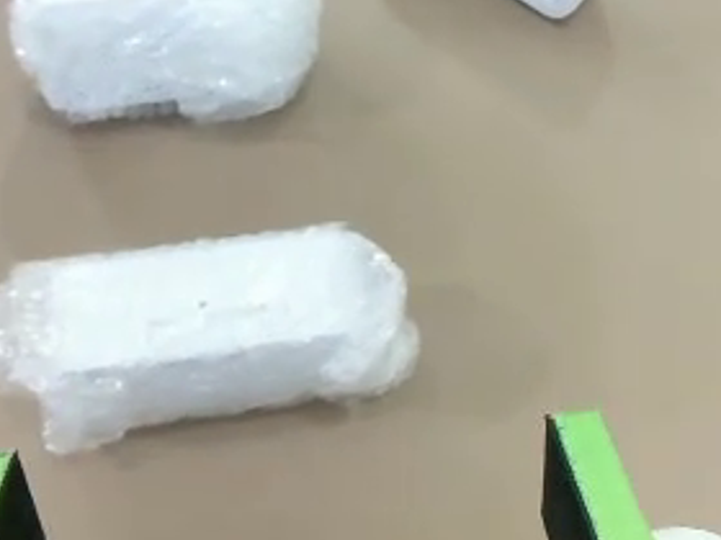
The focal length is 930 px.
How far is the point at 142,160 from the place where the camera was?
483 millimetres

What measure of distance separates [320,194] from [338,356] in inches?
5.34

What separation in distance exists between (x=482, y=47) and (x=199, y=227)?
0.638 feet

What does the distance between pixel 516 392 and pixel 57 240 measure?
0.242m

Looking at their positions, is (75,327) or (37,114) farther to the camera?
(37,114)

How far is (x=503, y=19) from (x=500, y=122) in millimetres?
73

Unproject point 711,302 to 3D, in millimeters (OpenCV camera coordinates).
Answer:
(184, 19, 466)

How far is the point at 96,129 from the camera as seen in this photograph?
48.9 centimetres

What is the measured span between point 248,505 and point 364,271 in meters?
0.125

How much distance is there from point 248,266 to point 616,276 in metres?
0.200

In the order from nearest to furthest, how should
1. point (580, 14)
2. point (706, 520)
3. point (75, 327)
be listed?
point (75, 327), point (706, 520), point (580, 14)

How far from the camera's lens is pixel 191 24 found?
0.428 m

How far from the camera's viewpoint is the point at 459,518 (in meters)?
0.417

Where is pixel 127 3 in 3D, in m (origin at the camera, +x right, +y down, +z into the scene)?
(-0.110, -0.127, 0.423)

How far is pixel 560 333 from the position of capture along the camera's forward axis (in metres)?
0.457

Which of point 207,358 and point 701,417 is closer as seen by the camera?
point 207,358

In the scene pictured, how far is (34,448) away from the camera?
0.418 meters

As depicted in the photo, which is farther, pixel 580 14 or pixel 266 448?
pixel 580 14

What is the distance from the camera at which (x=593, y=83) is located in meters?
0.519

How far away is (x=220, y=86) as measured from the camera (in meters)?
0.452

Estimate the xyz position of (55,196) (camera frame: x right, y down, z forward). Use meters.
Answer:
(-0.160, -0.037, 0.472)

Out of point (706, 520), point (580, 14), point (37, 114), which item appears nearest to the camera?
point (706, 520)

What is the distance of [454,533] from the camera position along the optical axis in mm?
414
